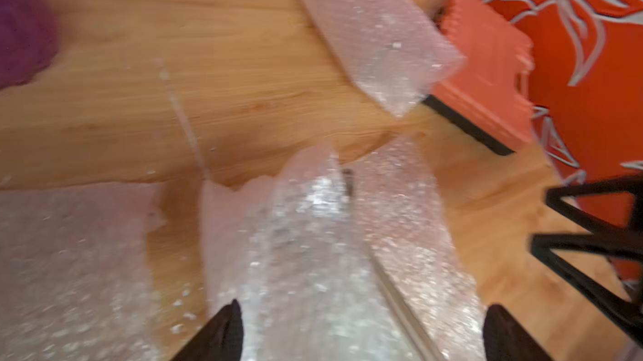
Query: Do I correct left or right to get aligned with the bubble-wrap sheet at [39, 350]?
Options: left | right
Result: left
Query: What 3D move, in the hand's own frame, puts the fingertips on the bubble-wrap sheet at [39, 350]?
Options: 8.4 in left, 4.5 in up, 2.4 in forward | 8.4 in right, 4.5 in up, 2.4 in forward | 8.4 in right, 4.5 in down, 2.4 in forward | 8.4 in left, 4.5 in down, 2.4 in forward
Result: 8.4 in left, 4.5 in down, 2.4 in forward
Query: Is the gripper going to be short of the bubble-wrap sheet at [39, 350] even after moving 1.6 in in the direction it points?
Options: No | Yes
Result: Yes
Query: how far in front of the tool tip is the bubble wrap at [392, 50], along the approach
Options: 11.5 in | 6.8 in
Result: 11.5 in
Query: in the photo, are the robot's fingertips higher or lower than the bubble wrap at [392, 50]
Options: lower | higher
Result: lower
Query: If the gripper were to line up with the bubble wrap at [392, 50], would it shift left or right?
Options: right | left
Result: right
